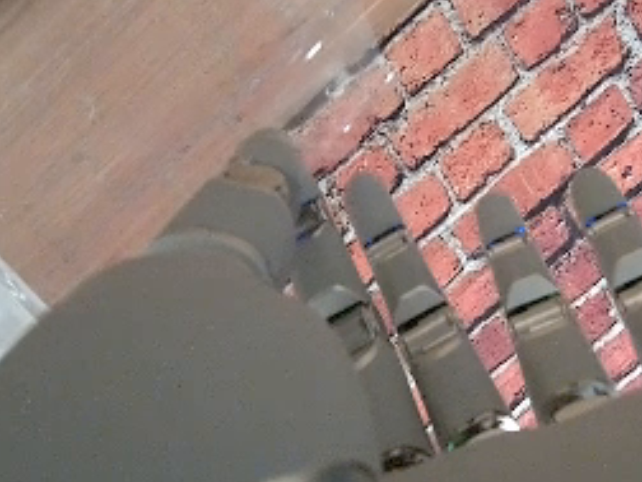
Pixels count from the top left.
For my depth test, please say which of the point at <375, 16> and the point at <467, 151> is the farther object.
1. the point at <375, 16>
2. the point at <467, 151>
2

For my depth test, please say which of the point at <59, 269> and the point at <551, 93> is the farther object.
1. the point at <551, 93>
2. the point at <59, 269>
1

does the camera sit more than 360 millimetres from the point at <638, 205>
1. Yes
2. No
1

